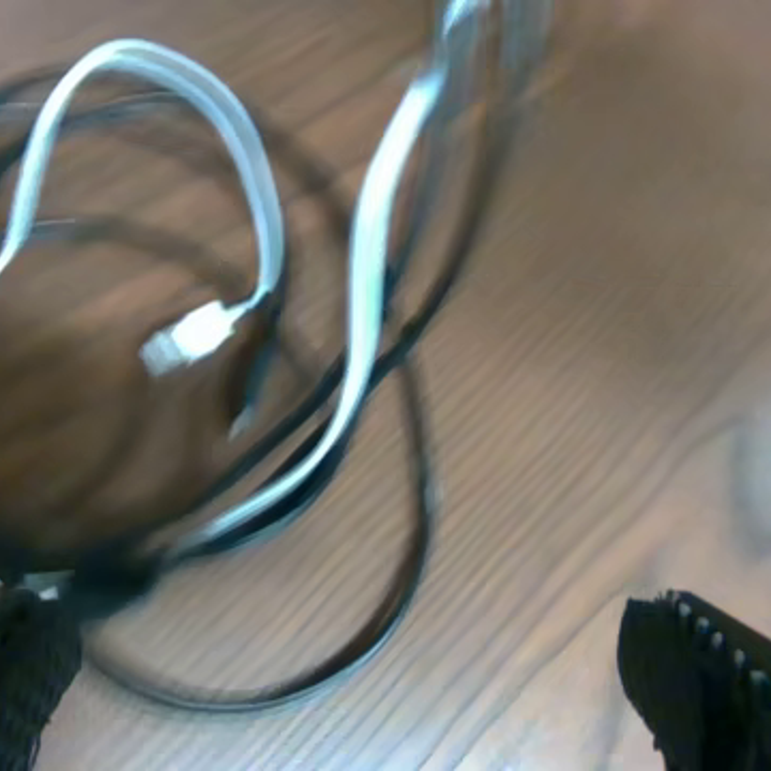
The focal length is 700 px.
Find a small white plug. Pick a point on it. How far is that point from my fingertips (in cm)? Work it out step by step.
Where the fingertips would meet: pixel (347, 632), depth ≈ 9.5 cm
Small white plug: pixel (193, 335), depth ≈ 25.1 cm
Forward = object depth − fingertip depth = 25.1 − 9.5 = 15.6 cm
Right of the fingertips ≈ -5.7 cm
Down from the fingertips ≈ -5.2 cm
Distance = √(forward² + right² + down²) = √(15.6² + (-5.7)² + (-5.2)²) = 17.4 cm
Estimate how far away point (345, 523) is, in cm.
24.6
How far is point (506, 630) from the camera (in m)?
0.252
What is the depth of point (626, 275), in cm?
32.8
